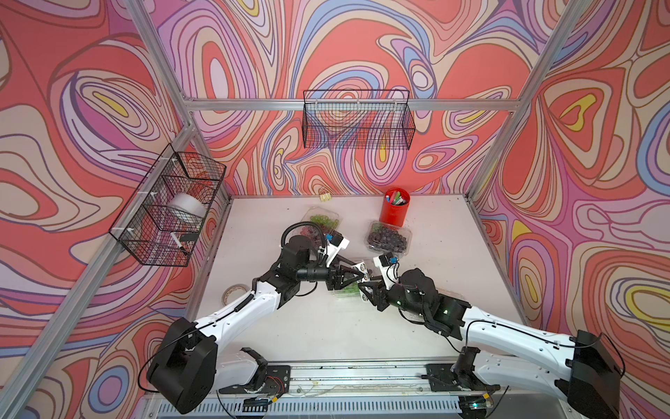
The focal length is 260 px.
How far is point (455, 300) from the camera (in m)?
0.593
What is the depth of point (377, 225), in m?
1.052
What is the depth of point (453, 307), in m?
0.584
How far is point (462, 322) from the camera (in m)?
0.548
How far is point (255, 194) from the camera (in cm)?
125.8
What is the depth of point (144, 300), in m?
0.747
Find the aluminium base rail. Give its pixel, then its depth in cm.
(380, 377), 76.5 cm
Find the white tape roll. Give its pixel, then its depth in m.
(187, 203), 0.750 m
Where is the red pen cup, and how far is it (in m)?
(395, 201), 1.069 m
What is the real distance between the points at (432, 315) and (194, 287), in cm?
87.2
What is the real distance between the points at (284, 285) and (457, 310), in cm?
40.2
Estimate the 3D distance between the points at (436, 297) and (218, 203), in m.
1.036
